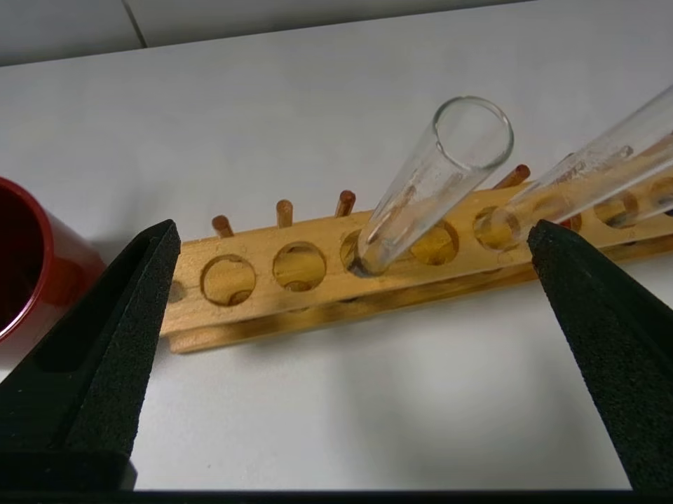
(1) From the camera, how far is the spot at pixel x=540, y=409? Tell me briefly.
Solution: It's roughly 27 cm from the lens.
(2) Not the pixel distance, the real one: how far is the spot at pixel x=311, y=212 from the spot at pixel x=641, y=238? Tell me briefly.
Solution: Approximately 18 cm.
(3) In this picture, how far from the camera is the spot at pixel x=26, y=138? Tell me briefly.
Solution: Roughly 29 cm from the viewpoint.
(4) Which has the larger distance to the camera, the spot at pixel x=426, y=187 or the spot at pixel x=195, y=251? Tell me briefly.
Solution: The spot at pixel x=195, y=251, it's more distant.
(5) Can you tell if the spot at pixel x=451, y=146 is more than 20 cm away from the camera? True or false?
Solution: false
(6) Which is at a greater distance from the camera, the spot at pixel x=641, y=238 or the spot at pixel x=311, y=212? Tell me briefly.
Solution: It would be the spot at pixel x=311, y=212.
